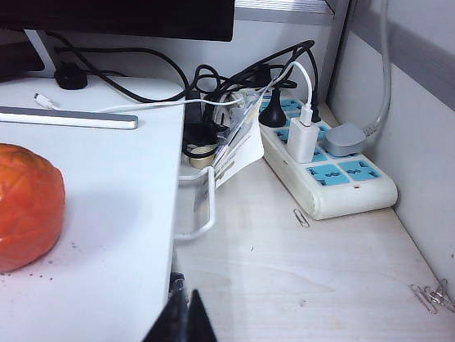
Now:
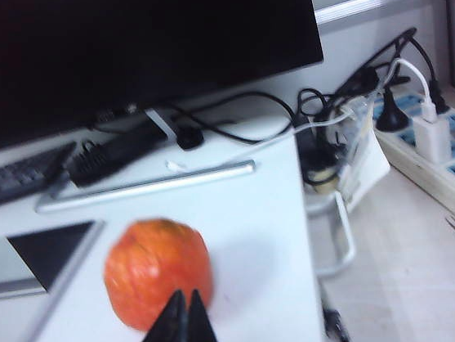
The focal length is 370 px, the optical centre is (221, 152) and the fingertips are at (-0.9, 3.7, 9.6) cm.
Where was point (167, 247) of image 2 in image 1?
[18, 178]
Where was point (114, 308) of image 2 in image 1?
out of view
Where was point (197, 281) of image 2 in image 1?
[46, 221]
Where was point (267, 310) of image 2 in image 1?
[116, 263]
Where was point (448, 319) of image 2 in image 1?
[276, 294]
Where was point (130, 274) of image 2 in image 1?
out of view
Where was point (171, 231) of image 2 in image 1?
[26, 161]
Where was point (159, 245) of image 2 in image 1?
[9, 174]
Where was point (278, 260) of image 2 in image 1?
[140, 217]
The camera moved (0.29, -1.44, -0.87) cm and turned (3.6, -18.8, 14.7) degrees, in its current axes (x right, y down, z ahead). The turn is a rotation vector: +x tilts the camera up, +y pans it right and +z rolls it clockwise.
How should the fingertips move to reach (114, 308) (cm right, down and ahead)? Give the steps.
In image 1: out of view, so can't triangulate
Depth: about 25.0 cm
Right of the camera = (x - centre x) * depth / focal length = (114 - 221) * 25.0 / 370 = -7.2 cm
Down from the camera = (y - centre y) * depth / focal length = (308 - 152) * 25.0 / 370 = 10.5 cm
From the fingertips = (right, down, depth) - fingertips = (-7.2, 10.5, 25.0) - (-0.9, 3.7, 9.6) = (-6.3, 6.8, 15.4) cm
Between the fingers? no
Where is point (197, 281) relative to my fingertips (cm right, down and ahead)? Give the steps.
In image 1: (46, 221)
Lens distortion: small
With the camera's turn undone = (46, 221) rotated by (-3.6, 18.8, -14.7) degrees = (200, 263)
Shift in y = 263 - 281 = -18 px
Pixels from centre = 263 - 152 = 111 px
Depth = (focal length * move down - pixels from centre * move ahead) / shift = (370 * (-1.44) - 111 * (-0.87)) / (-18) = (-532.8 - (-96.57)) / (-18) = -436.23 / (-18) = 24.2 cm
Right of the camera = (x - centre x) * depth / focal length = (197 - 221) * 24.2 / 370 = -1.6 cm
Down from the camera = (y - centre y) * depth / focal length = (281 - 152) * 24.2 / 370 = 8.4 cm
From the fingertips = (right, down, depth) - fingertips = (-1.6, 8.4, 24.2) - (-0.9, 3.7, 9.6) = (-0.7, 4.7, 14.6) cm
Between the fingers? no
